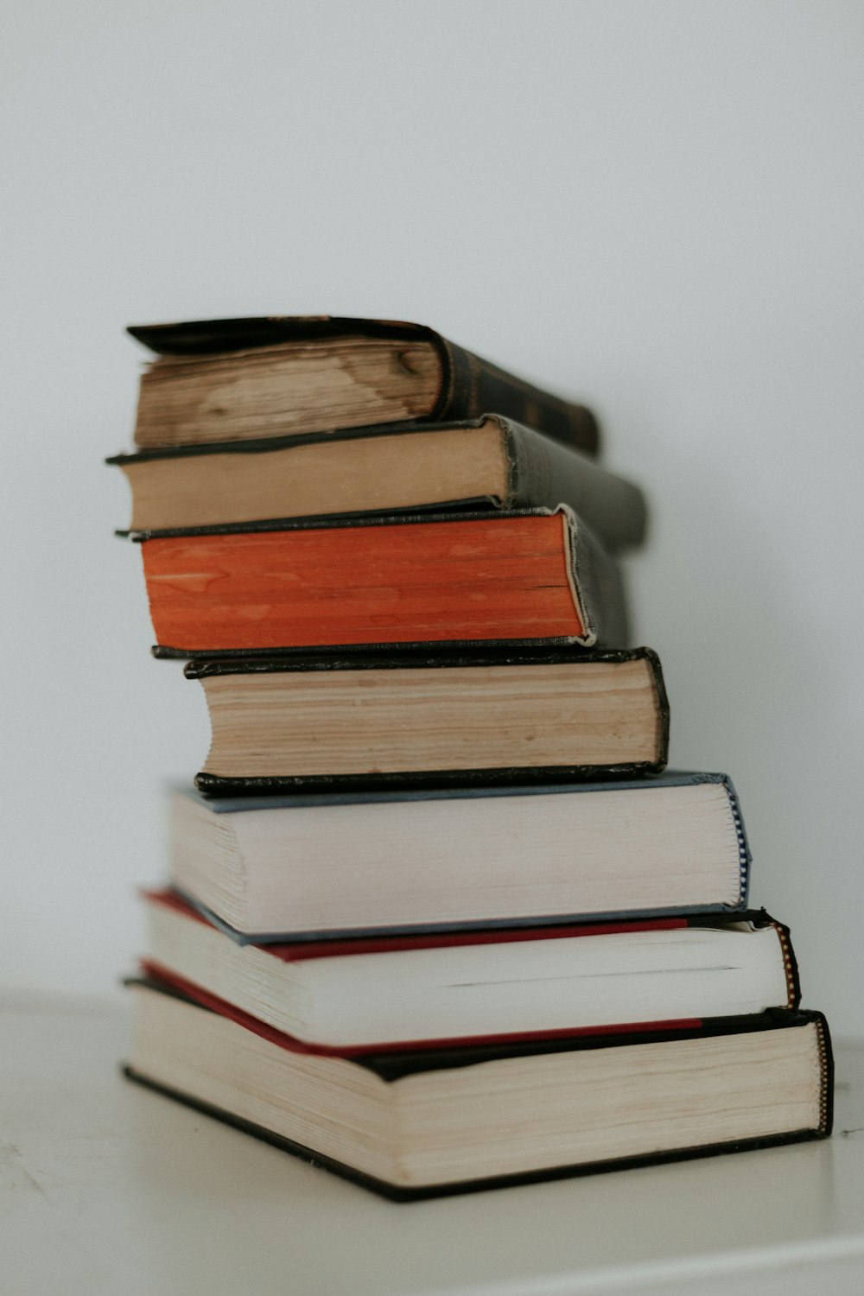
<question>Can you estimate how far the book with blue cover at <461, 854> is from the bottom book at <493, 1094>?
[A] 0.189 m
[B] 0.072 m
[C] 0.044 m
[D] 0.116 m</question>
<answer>[B] 0.072 m</answer>
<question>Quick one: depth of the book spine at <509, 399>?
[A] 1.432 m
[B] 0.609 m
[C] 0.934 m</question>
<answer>[B] 0.609 m</answer>
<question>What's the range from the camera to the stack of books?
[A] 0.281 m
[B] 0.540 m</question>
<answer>[B] 0.540 m</answer>
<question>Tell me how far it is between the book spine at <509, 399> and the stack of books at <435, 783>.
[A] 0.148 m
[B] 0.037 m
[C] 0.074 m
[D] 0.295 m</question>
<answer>[A] 0.148 m</answer>
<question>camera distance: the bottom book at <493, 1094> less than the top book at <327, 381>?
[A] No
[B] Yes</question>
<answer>[B] Yes</answer>
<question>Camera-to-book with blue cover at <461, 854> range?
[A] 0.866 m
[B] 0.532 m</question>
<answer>[B] 0.532 m</answer>
